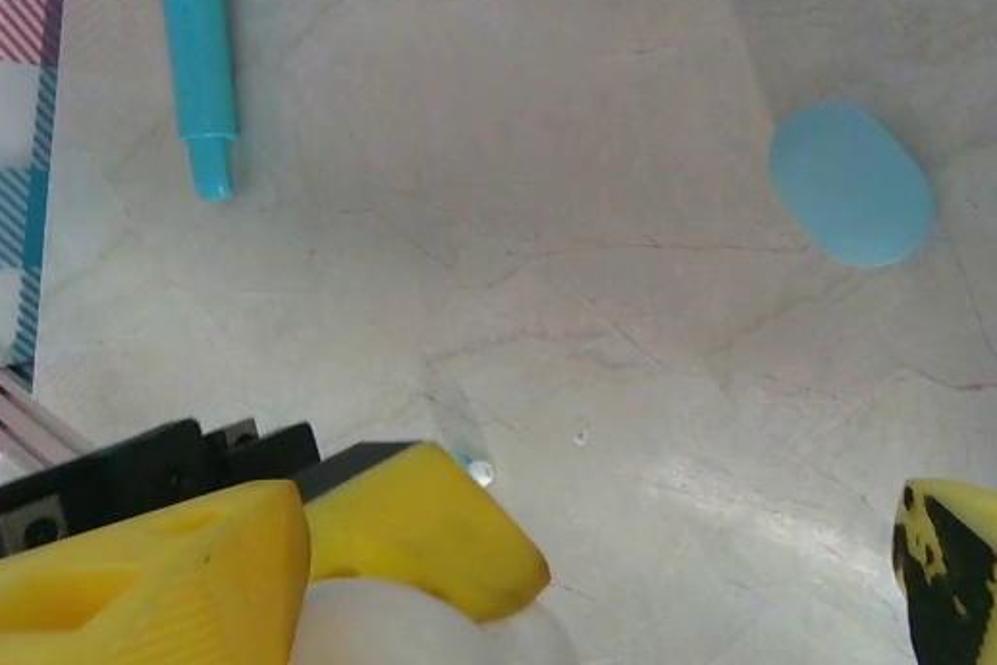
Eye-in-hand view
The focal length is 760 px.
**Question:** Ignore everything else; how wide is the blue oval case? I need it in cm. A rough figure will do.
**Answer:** 4

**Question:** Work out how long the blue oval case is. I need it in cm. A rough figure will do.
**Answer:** 6

